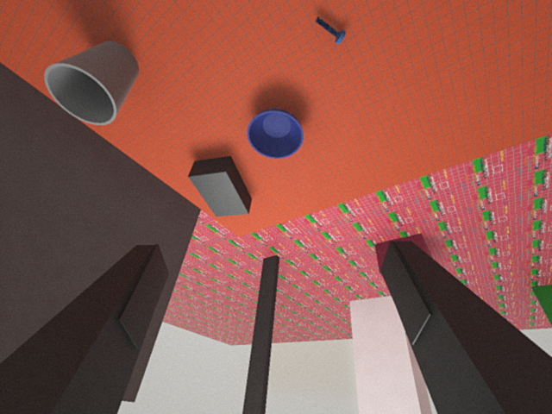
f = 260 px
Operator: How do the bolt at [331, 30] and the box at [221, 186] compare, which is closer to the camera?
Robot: the bolt
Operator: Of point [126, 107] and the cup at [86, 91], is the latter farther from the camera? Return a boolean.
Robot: false
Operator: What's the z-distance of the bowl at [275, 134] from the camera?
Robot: 16.4 inches
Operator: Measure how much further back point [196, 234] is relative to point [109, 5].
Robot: 76.3 inches
